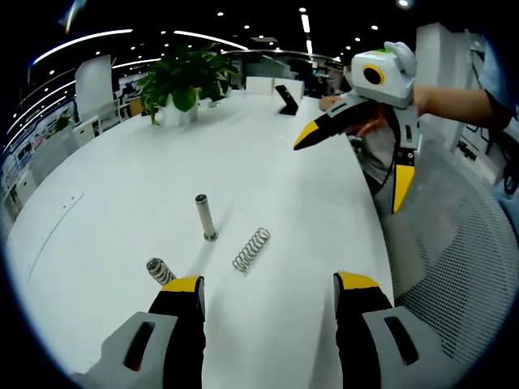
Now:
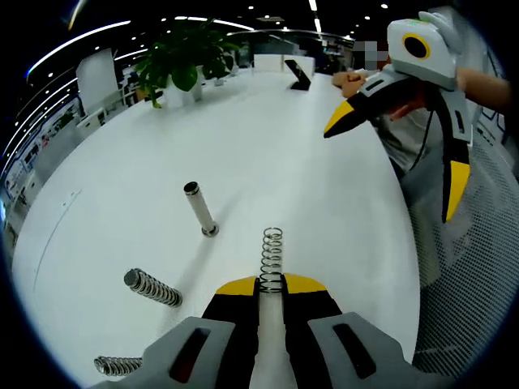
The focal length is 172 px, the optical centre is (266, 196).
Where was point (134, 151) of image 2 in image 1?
[135, 164]
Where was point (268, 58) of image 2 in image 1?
[259, 81]
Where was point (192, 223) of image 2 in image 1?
[195, 229]
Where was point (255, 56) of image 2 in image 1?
[248, 78]
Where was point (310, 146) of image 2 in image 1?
[295, 168]
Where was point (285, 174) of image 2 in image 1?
[272, 191]
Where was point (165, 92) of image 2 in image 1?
[164, 110]
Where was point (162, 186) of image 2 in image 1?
[166, 198]
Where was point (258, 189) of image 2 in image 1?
[250, 203]
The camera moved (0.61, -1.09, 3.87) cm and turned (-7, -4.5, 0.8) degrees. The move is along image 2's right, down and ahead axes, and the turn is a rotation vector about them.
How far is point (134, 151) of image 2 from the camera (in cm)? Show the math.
Match in image 1: (135, 164)
Lens distortion: too large to triangulate
Depth ≈ 27.8 cm
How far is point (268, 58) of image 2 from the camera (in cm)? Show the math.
Match in image 1: (259, 81)
Lens distortion: too large to triangulate
Depth ≈ 99.1 cm
